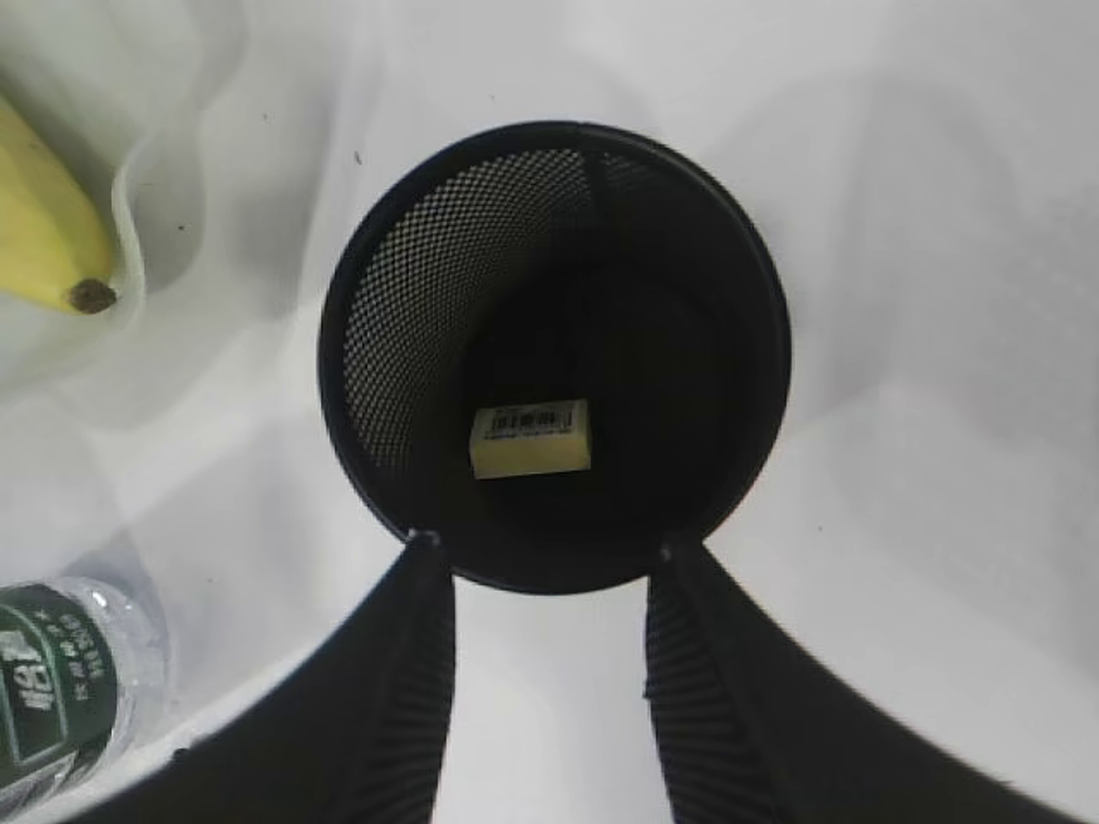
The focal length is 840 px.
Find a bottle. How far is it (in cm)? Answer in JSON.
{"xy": [60, 689], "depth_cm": 21.1}
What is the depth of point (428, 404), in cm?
20.6
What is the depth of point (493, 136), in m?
0.15
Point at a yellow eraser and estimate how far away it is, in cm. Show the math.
Pixel: (533, 438)
Edges: (470, 445), (590, 434)
Size in the image = √((590 - 470)² + (445 - 434)²) = 121 px
Real size ≈ 3.2 cm
Depth = focal length · real size / size in the image = 840 · 3.2 / 121 = 22.2 cm
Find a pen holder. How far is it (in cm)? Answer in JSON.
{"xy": [371, 284], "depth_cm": 15.9}
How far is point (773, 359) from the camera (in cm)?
14.3
